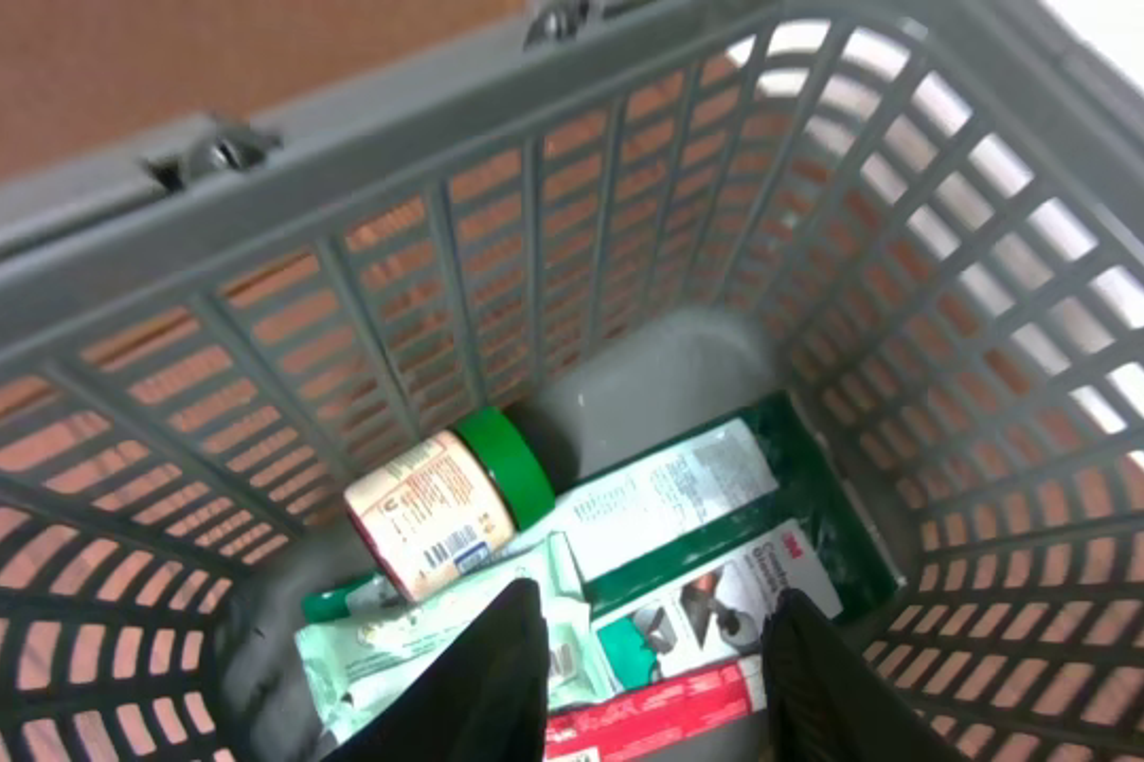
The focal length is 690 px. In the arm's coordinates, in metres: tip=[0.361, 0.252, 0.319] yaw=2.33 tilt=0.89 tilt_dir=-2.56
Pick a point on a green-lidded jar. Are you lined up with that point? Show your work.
Green-lidded jar: at (460, 494)
Going straight down, the gripper lands at: (539, 664)
Error right in the image: about -0.044 m
Error up in the image: about 0.072 m
Image right, in the arm's axes = (cos(yaw), sin(yaw)) = (cos(2.33), sin(2.33)) = (-0.688, 0.725)
Image up, in the arm's axes = (-sin(yaw), cos(yaw)) = (-0.725, -0.688)
Move = error right * image right + error up * image up = -0.044 * (-0.688, 0.725) + 0.072 * (-0.725, -0.688) = (-0.022, -0.081) m
Goal = tip + move = (0.361, 0.252) + (-0.022, -0.081) = (0.339, 0.171) m
Distance to move = sqrt((-0.022)^2 + (-0.081)^2) = 0.084 m
Lined up (within 0.02 m)? 0.084 >= 0.02, so no
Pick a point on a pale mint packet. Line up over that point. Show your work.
Pale mint packet: at (367, 655)
Going straight down, the gripper lands at: (539, 664)
Error right in the image: about -0.081 m
Error up in the image: about 0.002 m
Image right, in the arm's axes = (cos(yaw), sin(yaw)) = (cos(2.33), sin(2.33)) = (-0.688, 0.725)
Image up, in the arm's axes = (-sin(yaw), cos(yaw)) = (-0.725, -0.688)
Move = error right * image right + error up * image up = -0.081 * (-0.688, 0.725) + 0.002 * (-0.725, -0.688) = (0.054, -0.060) m
Goal = tip + move = (0.361, 0.252) + (0.054, -0.060) = (0.415, 0.192) m
Distance to move = sqrt(0.054^2 + (-0.060)^2) = 0.081 m
Already lined up (within 0.02 m)? 0.081 >= 0.02, so no
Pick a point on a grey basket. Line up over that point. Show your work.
Grey basket: at (617, 229)
Going straight down, the gripper lands at: (539, 664)
Error right in the image: about 0.014 m
Error up in the image: about 0.182 m
Image right, in the arm's axes = (cos(yaw), sin(yaw)) = (cos(2.33), sin(2.33)) = (-0.688, 0.725)
Image up, in the arm's axes = (-sin(yaw), cos(yaw)) = (-0.725, -0.688)
Move = error right * image right + error up * image up = 0.014 * (-0.688, 0.725) + 0.182 * (-0.725, -0.688) = (-0.142, -0.115) m
Goal = tip + move = (0.361, 0.252) + (-0.142, -0.115) = (0.219, 0.137) m
Distance to move = sqrt((-0.142)^2 + (-0.115)^2) = 0.183 m
Already lined up (within 0.02 m)? 0.183 >= 0.02, so no
